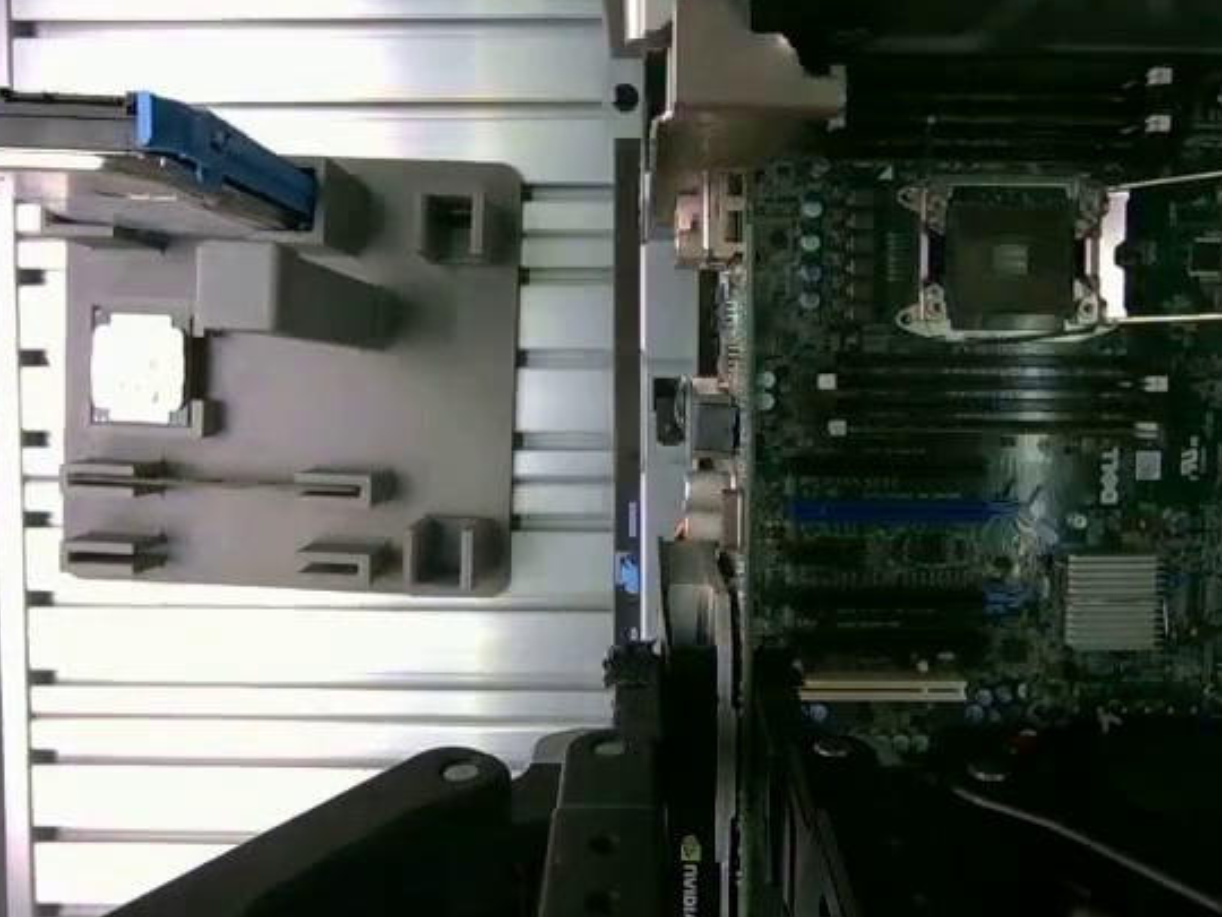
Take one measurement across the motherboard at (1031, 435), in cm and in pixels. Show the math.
True size ≈ 27.4 cm
Endpoints: (1011, 130), (1051, 722)
Size in the image = √((1051 − 1011)² + (722 − 130)²) = 593 px
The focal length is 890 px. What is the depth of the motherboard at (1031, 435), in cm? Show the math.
Distance = focal length × true size ÷ size in the image = 890 × 27.4 ÷ 593 = 41.1 cm
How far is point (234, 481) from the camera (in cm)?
42.5
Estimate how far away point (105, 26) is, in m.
0.430
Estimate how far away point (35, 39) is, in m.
0.432
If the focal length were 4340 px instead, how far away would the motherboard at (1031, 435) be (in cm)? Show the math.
Distance = focal length × true size ÷ size in the image = 4340 × 27.4 ÷ 593 = 200.5 cm
